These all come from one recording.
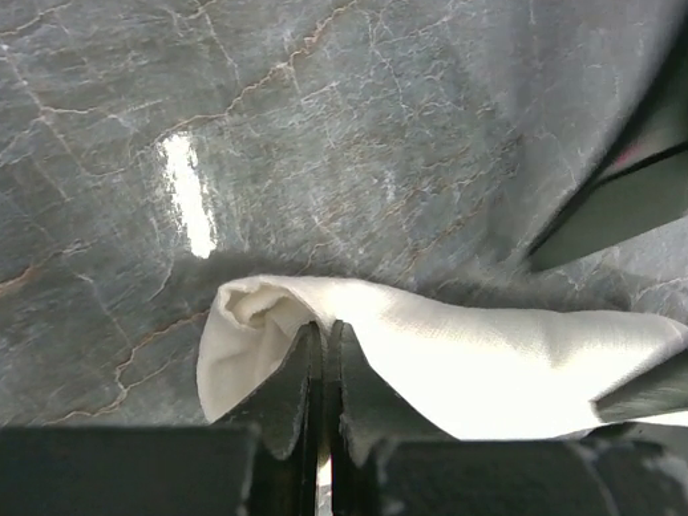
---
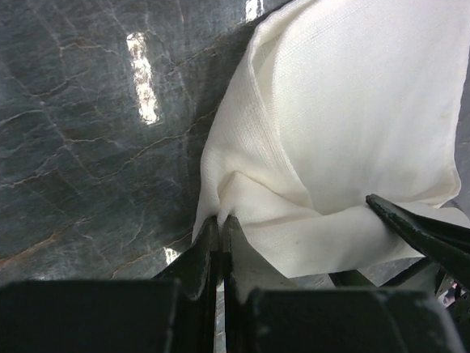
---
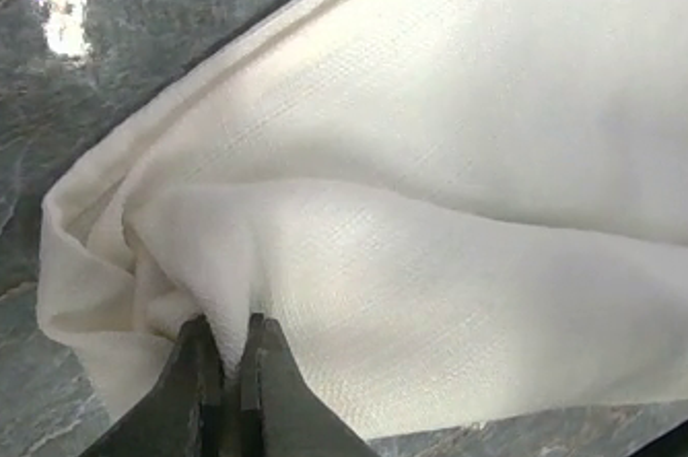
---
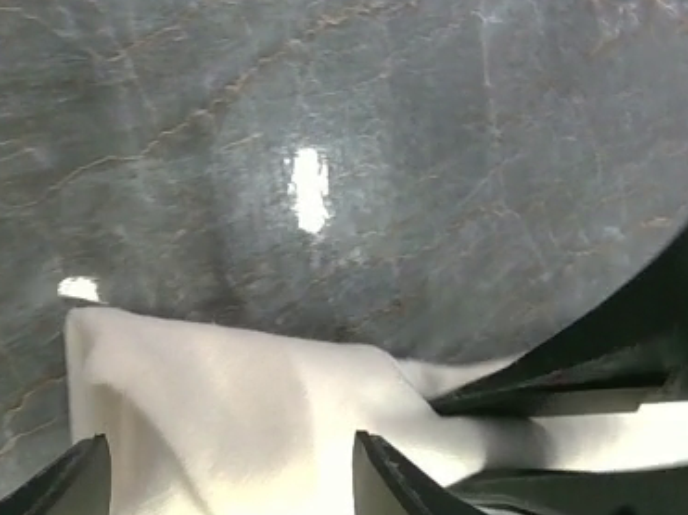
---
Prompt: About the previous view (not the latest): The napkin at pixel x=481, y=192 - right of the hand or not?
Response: Yes

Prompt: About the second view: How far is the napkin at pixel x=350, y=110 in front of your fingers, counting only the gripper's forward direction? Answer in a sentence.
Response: The gripper's remaining advance to be level with the napkin at pixel x=350, y=110 is 60 mm.

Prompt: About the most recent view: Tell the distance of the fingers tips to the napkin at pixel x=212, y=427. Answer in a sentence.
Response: The Euclidean distance from the gripper fingertips to the napkin at pixel x=212, y=427 is 28 mm.

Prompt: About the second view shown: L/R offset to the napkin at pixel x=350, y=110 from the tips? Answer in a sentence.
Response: The off-center distance of the napkin at pixel x=350, y=110 from the gripper centerline is 70 mm right.

